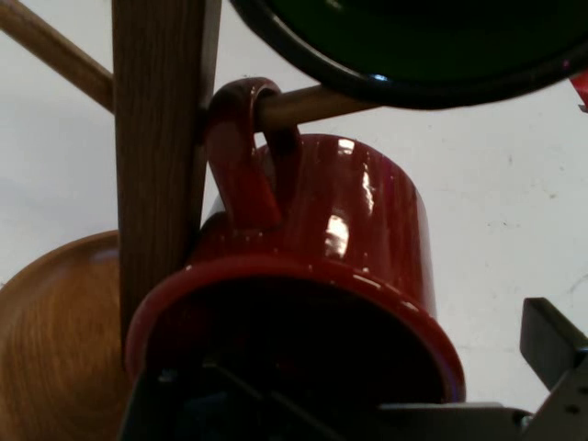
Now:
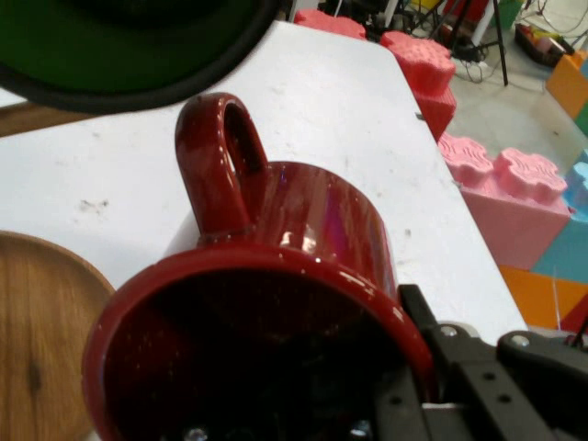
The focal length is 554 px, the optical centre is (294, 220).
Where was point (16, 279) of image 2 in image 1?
hidden
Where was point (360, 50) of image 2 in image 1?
hidden
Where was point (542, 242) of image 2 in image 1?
out of view
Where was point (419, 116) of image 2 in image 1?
[582, 107]
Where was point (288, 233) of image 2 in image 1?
moved
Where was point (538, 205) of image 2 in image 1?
out of view
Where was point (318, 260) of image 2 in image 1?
moved
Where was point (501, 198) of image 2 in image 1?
out of view
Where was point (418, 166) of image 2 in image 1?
out of view
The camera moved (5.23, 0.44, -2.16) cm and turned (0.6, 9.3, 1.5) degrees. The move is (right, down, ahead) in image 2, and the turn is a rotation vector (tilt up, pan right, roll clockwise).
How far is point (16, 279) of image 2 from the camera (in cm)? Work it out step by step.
Same point in image 1: hidden, so can't triangulate
Estimated depth ≈ 29.8 cm
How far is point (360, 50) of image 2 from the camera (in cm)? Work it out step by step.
Same point in image 1: hidden, so can't triangulate
Estimated depth ≈ 74.0 cm
